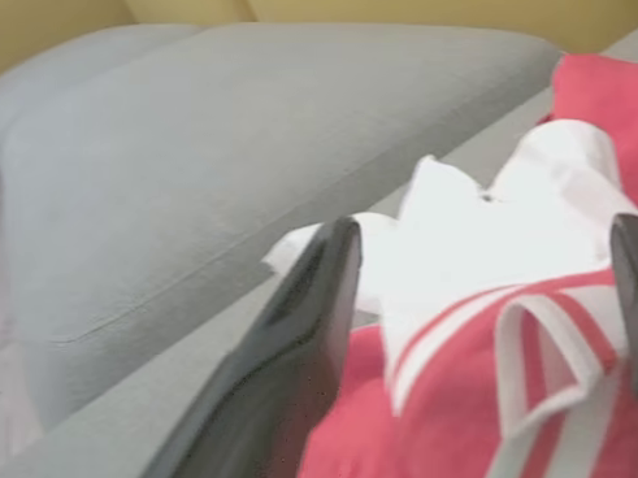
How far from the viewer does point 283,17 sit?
1381 millimetres

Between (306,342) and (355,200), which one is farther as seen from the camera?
(355,200)

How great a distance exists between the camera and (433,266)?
0.544ft

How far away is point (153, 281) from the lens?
51.2 cm

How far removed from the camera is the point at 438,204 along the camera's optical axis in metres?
0.191

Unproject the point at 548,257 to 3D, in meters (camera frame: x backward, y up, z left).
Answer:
(-0.146, -0.005, -0.054)

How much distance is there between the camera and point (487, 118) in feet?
1.854

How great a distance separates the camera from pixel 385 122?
0.562 meters

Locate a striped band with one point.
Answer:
[547, 379]

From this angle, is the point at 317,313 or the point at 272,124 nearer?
the point at 317,313

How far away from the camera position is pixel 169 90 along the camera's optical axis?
937 millimetres

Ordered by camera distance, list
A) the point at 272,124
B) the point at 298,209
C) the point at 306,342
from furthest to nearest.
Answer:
the point at 272,124 → the point at 298,209 → the point at 306,342

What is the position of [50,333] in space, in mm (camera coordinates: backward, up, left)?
(-528, -67, 190)

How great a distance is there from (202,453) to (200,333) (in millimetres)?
263

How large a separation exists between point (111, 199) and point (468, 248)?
0.527 meters

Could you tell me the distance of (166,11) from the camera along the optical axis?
2.106 meters

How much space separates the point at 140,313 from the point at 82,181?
0.289 m

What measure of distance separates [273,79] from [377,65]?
0.474 ft
